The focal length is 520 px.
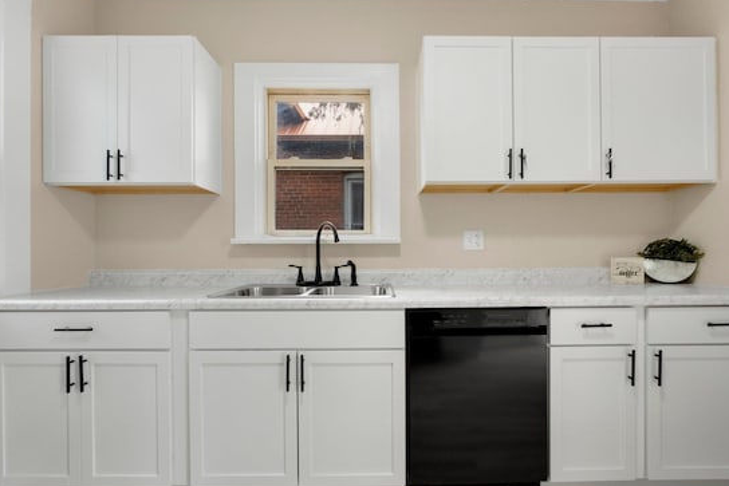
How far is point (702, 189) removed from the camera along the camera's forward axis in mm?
2622

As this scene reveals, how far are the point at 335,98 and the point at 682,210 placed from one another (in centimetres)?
202

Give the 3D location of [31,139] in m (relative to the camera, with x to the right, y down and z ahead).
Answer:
(-1.54, -0.48, 2.47)

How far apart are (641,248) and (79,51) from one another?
10.1 feet

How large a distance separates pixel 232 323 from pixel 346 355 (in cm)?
49

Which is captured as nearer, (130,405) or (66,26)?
(130,405)

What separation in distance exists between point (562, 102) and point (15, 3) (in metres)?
2.53

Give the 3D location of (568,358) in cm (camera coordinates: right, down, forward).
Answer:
(87, 49, 216)

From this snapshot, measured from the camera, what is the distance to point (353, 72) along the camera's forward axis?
9.49ft

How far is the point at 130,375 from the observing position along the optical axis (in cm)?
217

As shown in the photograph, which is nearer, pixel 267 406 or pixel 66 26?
pixel 267 406

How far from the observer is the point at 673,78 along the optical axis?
2514 mm

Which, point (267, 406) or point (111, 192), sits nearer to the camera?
point (267, 406)

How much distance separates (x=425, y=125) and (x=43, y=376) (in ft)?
6.56

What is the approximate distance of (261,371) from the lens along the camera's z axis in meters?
2.16

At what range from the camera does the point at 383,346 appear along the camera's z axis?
7.06ft

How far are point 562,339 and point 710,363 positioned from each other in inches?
25.5

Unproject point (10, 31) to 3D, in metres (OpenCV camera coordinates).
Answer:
(-1.55, -0.92, 2.33)

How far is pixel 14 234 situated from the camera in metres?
2.35

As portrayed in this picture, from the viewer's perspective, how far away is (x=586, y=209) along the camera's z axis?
290cm

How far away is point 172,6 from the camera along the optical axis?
2937 millimetres
